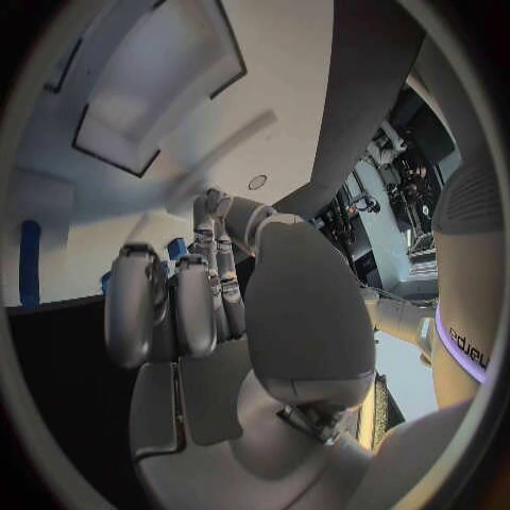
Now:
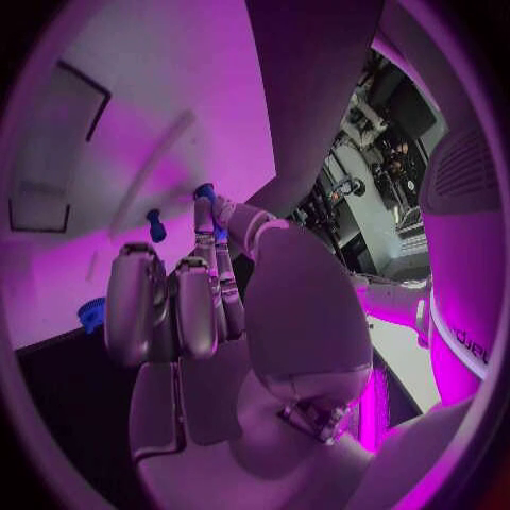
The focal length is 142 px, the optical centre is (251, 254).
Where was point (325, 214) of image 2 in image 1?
[342, 225]
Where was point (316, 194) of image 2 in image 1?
[334, 205]
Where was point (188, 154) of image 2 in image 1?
[258, 145]
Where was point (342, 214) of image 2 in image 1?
[356, 229]
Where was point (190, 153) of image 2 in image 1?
[259, 145]
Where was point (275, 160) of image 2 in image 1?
[313, 168]
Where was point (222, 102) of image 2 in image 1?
[294, 111]
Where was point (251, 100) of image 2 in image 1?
[312, 115]
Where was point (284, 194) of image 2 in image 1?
[309, 200]
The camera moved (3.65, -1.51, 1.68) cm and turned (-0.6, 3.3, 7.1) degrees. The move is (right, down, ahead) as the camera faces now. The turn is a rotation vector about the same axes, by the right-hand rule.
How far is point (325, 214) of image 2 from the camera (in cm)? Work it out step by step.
In image 1: (342, 225)
Lens distortion: too large to triangulate
Estimated depth ~ 52.7 cm
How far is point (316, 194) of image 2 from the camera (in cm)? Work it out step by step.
In image 1: (334, 205)
Lens distortion: too large to triangulate
Estimated depth ~ 51.5 cm
